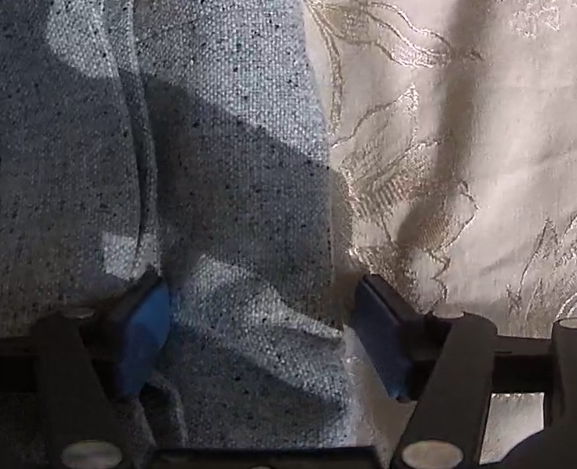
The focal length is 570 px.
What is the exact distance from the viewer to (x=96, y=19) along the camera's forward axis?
132 millimetres

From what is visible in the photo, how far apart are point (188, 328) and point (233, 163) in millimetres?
38

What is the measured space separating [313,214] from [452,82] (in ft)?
0.187

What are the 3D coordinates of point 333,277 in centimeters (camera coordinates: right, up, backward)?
(1.0, -1.0, -13.2)

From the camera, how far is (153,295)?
0.118 metres

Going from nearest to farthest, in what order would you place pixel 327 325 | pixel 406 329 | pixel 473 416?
pixel 473 416 < pixel 406 329 < pixel 327 325

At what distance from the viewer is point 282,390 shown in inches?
4.96

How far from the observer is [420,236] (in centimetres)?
14.5

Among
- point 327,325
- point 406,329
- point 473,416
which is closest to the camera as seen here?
point 473,416

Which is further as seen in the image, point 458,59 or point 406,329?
point 458,59

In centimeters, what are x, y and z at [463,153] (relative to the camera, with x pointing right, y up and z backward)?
(4.6, 2.0, -14.7)

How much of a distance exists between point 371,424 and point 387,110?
3.19 inches

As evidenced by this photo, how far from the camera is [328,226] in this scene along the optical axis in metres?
0.133

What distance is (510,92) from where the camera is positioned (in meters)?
0.148

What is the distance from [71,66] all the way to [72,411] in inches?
3.65

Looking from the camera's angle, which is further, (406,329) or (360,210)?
(360,210)

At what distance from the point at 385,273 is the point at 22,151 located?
0.094 m

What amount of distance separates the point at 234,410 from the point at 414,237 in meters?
0.061

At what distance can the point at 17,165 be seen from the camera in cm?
13.1

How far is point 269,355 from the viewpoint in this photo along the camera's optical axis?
12.7 centimetres

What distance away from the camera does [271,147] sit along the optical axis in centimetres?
13.1

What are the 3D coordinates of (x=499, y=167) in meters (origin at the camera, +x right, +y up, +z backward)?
(0.055, 0.016, -0.145)

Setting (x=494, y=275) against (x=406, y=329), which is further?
(x=494, y=275)
